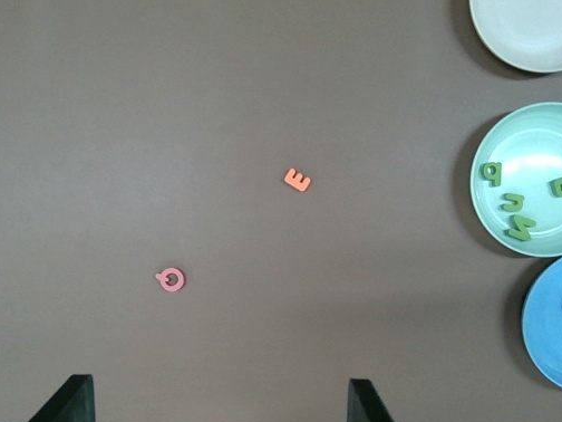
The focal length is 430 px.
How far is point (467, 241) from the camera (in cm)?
58.3
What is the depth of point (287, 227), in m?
0.587
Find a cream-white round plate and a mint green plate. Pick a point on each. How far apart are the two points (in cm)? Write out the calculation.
Cream-white round plate: at (536, 12), depth ≈ 56.1 cm
Mint green plate: at (536, 197), depth ≈ 57.3 cm
Gap in the image plane ≈ 24.0 cm
Depth gap = 57.3 − 56.1 = 1.2 cm
Distance = √(gap in the image plane² + depth gap²) = √(24.0² + 1.2²) = 24.0 cm
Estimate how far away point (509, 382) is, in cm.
59.2
